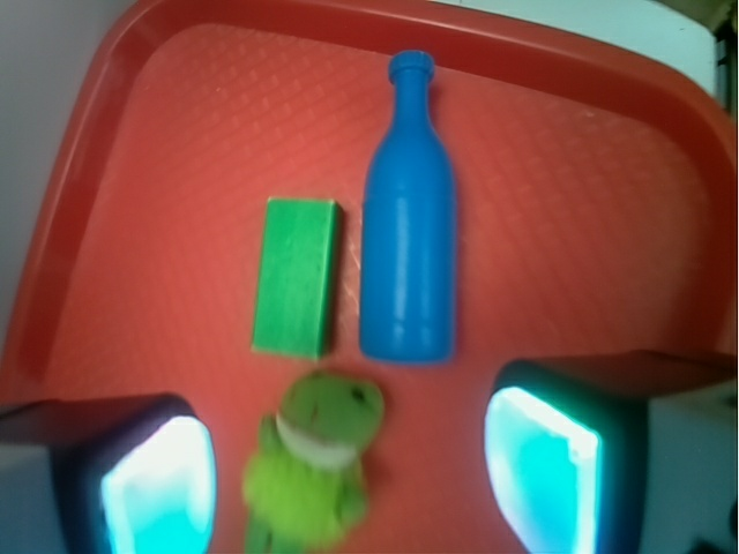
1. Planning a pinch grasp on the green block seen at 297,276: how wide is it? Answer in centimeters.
2.8
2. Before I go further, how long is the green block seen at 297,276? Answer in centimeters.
5.7
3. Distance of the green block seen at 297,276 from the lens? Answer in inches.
5.4
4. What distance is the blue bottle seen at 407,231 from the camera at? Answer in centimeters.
12.3
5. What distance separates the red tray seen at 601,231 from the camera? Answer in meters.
0.132
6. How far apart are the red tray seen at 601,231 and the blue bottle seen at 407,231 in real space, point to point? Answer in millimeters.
72
